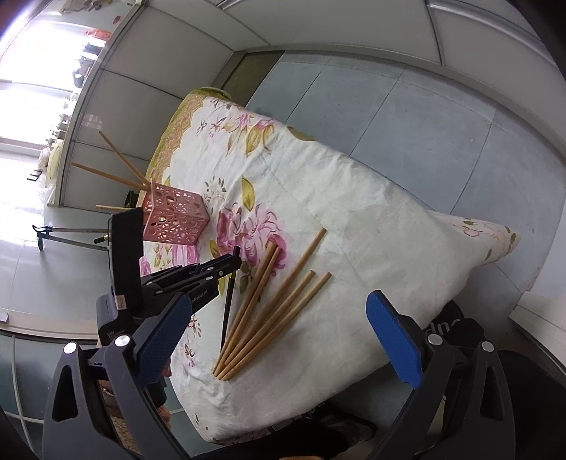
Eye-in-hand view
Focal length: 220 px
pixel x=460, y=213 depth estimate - 34.8 cm
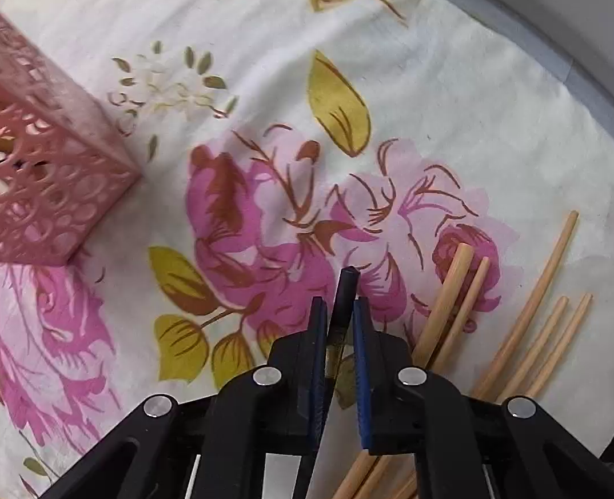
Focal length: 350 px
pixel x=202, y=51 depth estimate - 15.4 cm
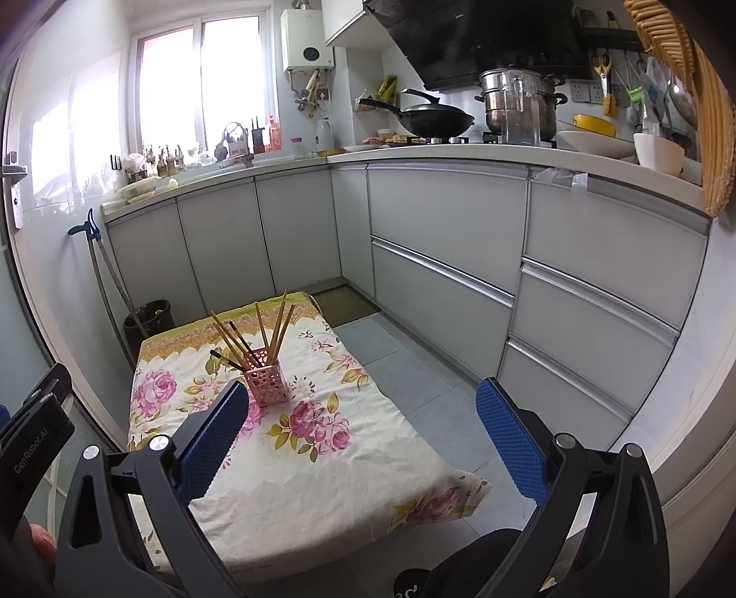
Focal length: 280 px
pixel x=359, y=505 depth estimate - 34.6 cm
